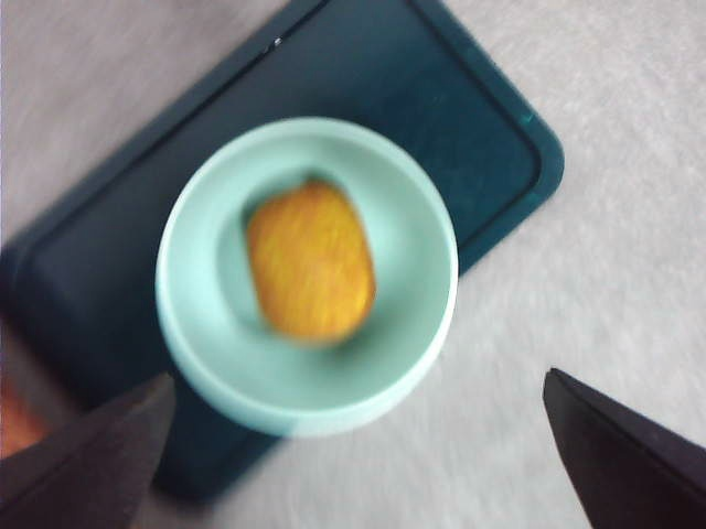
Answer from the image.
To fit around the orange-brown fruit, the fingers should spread 2.1 inches.
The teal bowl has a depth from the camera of 8.3 inches.
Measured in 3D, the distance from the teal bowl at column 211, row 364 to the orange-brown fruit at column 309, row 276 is 2.2 inches.
